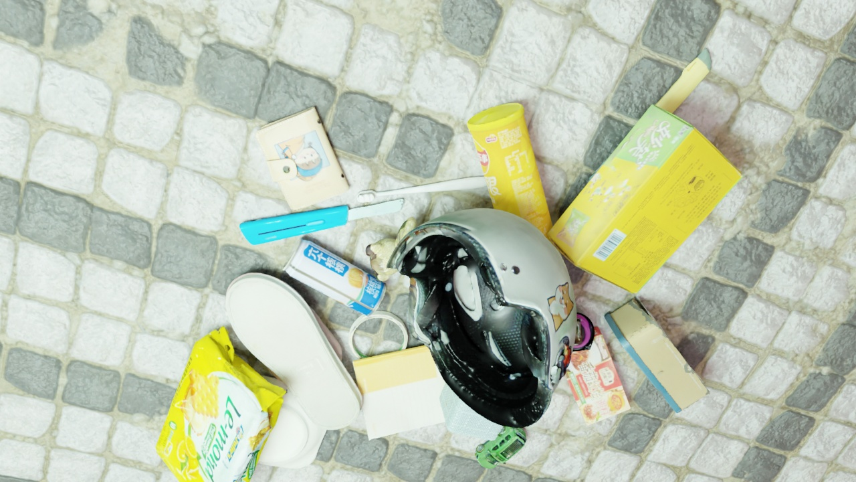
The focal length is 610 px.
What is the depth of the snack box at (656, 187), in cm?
78.3
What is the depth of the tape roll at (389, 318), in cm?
89.7
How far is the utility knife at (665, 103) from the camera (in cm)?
79.5
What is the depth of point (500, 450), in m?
0.964
